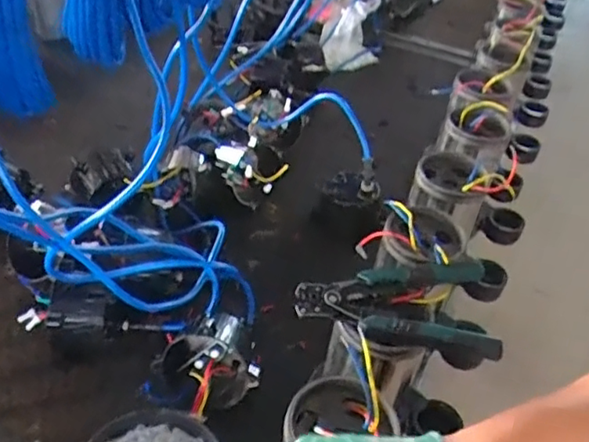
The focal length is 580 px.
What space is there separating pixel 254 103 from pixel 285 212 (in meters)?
0.219

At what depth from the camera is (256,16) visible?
1371 millimetres

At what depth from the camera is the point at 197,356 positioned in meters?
0.644

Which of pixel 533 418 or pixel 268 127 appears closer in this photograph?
pixel 533 418

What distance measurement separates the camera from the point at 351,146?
3.297 ft

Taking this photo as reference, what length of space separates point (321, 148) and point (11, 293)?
54.5 cm

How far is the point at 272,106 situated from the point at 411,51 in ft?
1.637

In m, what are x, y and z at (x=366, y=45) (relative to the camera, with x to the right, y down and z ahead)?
(0.164, -0.401, 1.332)

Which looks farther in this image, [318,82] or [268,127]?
[318,82]

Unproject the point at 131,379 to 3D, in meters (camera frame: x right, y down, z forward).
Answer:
(-0.186, 0.181, 0.663)

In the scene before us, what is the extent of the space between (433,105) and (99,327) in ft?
2.334

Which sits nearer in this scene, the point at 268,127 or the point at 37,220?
the point at 37,220

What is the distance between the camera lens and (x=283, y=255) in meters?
0.884

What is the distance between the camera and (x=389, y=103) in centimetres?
115.5

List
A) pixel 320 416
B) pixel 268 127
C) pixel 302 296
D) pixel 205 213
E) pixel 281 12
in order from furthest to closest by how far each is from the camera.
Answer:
pixel 281 12 → pixel 268 127 → pixel 205 213 → pixel 302 296 → pixel 320 416

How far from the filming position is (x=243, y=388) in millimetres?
613

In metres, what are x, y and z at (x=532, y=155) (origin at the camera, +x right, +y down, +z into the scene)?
(0.427, -0.117, 1.044)

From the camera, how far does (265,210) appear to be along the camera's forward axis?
2.866ft

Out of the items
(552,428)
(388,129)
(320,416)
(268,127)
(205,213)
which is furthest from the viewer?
(388,129)

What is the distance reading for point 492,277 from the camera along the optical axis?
0.796m

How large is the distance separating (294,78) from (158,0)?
0.590 meters

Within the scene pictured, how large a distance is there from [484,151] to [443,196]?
0.474 ft

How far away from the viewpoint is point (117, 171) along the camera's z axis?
0.809m
